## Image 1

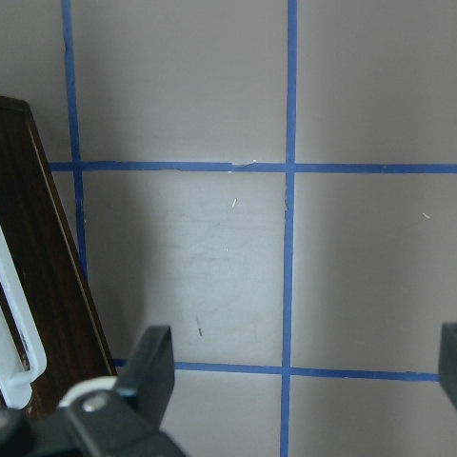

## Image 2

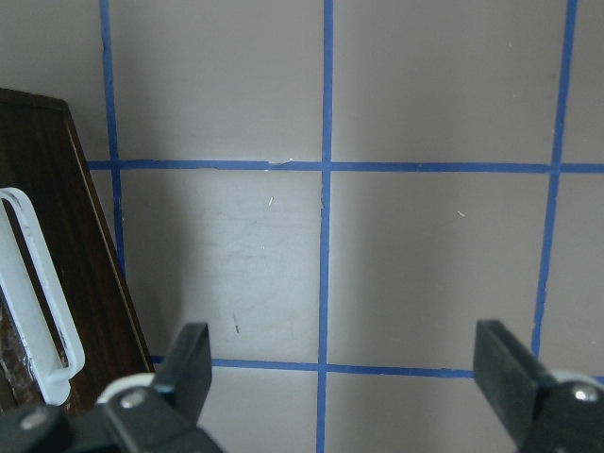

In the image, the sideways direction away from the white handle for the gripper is right.
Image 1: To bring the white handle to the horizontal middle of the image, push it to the right.
